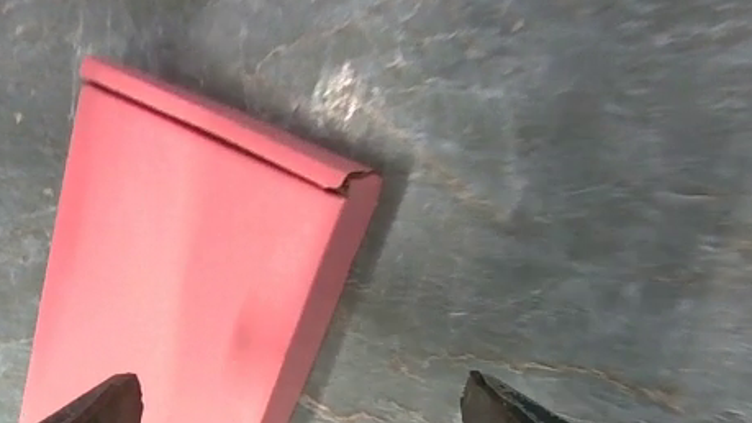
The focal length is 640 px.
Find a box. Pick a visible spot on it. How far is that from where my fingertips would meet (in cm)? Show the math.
Where the fingertips would meet: at (298, 387), depth ≈ 14.9 cm
Box: at (207, 235), depth ≈ 16.8 cm
Forward = object depth - fingertip depth = 16.8 - 14.9 = 1.9 cm
Right of the fingertips ≈ -2.4 cm
Down from the fingertips ≈ -3.8 cm
Distance = sqrt(forward^2 + right^2 + down^2) = sqrt(1.9^2 + (-2.4)^2 + (-3.8)^2) = 4.9 cm
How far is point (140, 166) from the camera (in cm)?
17.1
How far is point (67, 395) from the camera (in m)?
0.201
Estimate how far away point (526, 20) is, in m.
0.150
